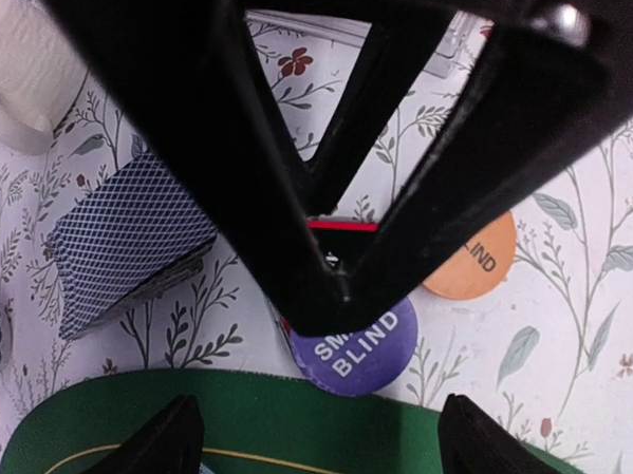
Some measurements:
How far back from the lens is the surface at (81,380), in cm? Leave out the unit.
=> 15.5
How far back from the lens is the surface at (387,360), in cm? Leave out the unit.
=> 12.4
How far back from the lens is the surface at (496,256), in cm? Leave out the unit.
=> 12.4
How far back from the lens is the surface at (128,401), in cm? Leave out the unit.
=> 14.5
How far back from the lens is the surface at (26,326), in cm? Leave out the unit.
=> 17.2
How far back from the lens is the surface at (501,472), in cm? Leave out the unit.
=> 5.5
